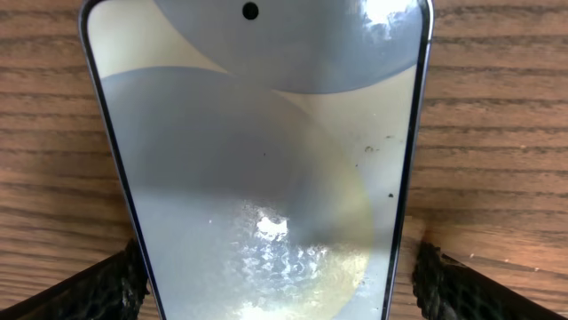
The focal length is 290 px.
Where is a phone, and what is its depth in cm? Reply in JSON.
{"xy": [259, 92], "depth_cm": 6.8}
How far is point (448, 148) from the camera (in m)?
0.081
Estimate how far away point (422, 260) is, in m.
0.095
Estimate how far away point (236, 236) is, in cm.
8.6
